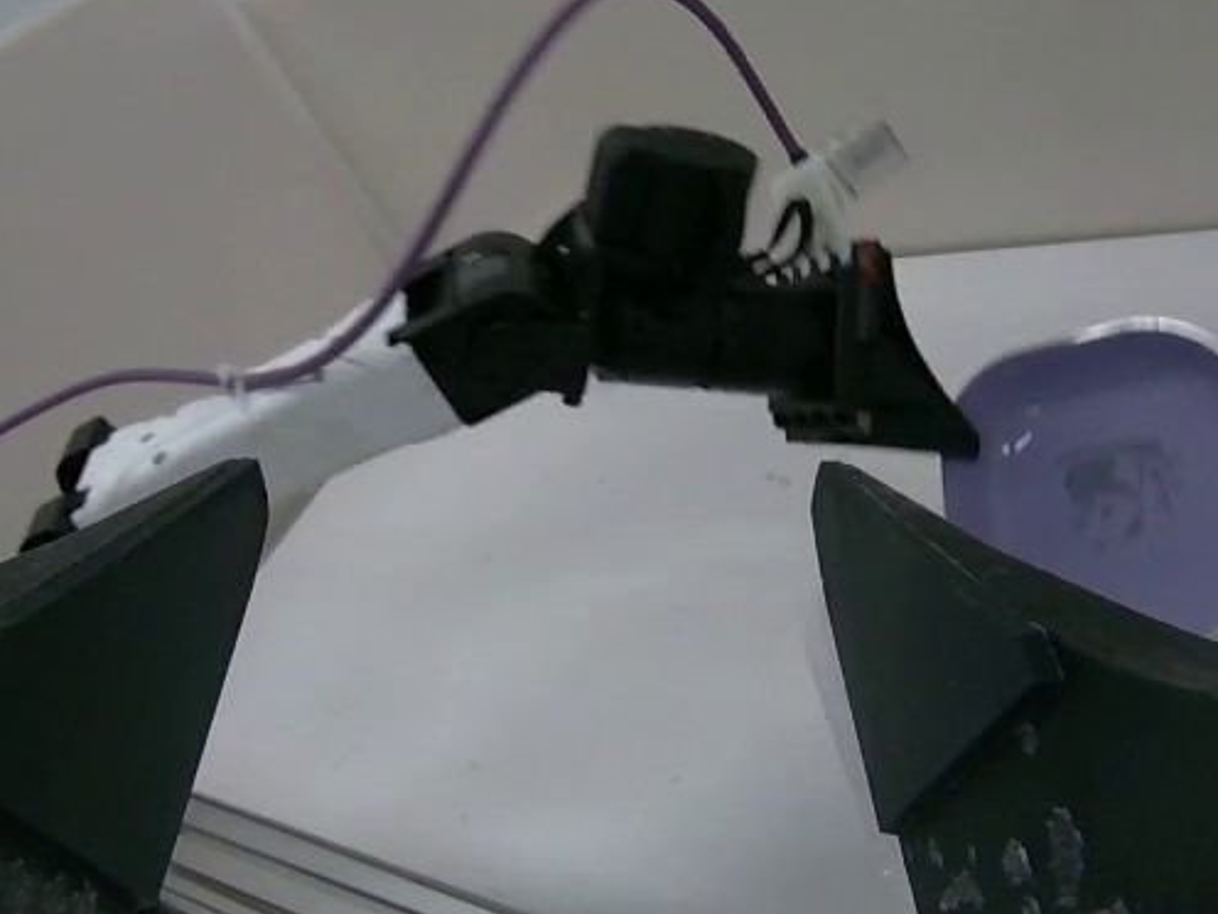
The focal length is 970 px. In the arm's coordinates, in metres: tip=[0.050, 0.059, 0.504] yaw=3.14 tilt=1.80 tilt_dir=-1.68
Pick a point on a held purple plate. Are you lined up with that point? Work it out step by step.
Held purple plate: pixel (1130, 480)
Spot straight below the gripper: below the picture
Gap right in the picture: about 0.161 m
Gap up in the picture: about 0.231 m
Picture right, in the arm's axes = (cos(yaw), sin(yaw)) = (cos(3.14), sin(3.14)) = (-1.000, 0.002)
Picture up, in the arm's axes = (-sin(yaw), cos(yaw)) = (-0.002, -1.000)
Move = gap right * picture right + gap up * picture up = 0.161 * (-1.000, 0.002) + 0.231 * (-0.002, -1.000) = (-0.161, -0.231) m
New position = tip + move = (0.050, 0.059) + (-0.161, -0.231) = (-0.111, -0.172) m
Length of the move = sqrt((-0.161)^2 + (-0.231)^2) = 0.282 m
Lined up (within 0.02 m)? 0.282 >= 0.02, so no
